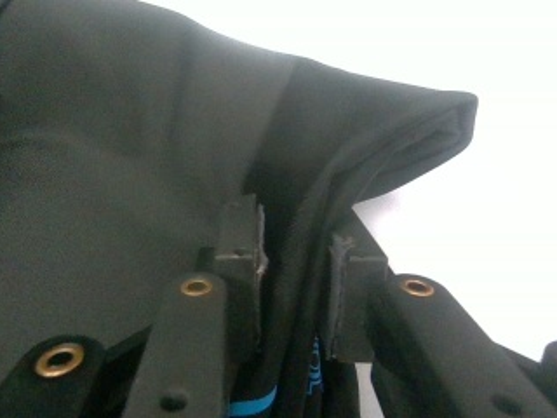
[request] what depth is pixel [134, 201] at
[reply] 0.119 m
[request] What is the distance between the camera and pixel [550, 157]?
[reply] 0.134 m
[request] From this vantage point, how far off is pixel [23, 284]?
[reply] 0.106 m
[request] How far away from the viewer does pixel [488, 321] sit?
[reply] 0.111 m
